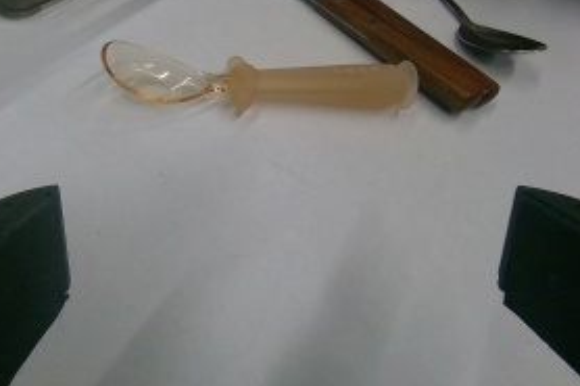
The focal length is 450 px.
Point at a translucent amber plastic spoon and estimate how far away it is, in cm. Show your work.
Position in the image: (359, 86)
Edge pixels: (107, 72), (416, 92)
Size in the image = sqrt((416 - 107)**2 + (92 - 72)**2) = 310 px
Physical size ~ 12.8 cm
Distance from the camera = focal length * physical size / size in the image = 450 * 12.8 / 310 = 18.6 cm
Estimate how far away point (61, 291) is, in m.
0.083
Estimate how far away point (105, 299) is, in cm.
12.6
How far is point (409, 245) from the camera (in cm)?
15.4
